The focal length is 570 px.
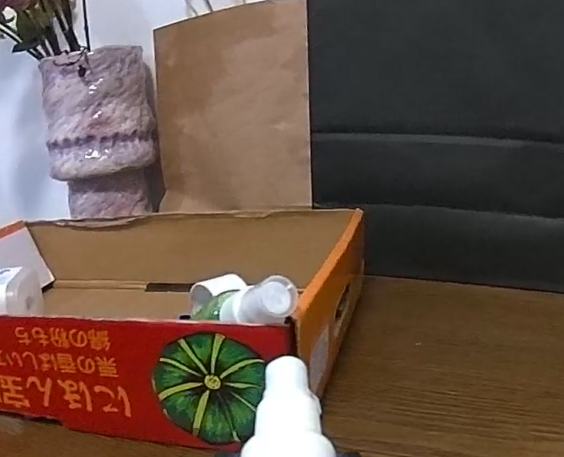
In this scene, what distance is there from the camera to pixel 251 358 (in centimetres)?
24.0

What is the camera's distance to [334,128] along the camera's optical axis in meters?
0.505

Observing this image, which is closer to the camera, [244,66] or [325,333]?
[325,333]

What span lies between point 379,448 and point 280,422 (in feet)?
0.435

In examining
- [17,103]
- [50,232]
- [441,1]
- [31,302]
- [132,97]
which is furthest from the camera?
[17,103]

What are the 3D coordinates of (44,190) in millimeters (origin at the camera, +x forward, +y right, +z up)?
(824, -364, 69)

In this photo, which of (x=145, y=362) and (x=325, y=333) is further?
(x=325, y=333)

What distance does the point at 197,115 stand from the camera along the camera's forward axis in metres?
0.618

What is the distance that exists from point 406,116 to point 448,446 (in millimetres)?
301

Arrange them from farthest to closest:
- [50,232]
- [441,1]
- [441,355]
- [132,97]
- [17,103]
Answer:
[17,103]
[132,97]
[50,232]
[441,1]
[441,355]

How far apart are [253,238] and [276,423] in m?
0.331

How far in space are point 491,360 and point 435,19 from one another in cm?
28.4

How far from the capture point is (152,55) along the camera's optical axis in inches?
26.98

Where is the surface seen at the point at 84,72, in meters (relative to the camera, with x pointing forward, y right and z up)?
(0.587, -0.214, 0.179)

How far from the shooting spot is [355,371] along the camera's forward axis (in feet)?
1.097

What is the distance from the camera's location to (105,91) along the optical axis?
605mm

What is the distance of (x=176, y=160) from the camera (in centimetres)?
64.9

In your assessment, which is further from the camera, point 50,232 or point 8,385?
point 50,232

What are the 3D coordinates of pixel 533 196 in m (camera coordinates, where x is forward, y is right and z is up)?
(0.440, 0.206, 0.033)

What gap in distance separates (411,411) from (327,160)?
277 millimetres

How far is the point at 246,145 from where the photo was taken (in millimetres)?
584

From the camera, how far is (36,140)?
31.77 inches

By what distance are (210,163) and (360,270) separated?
256 mm
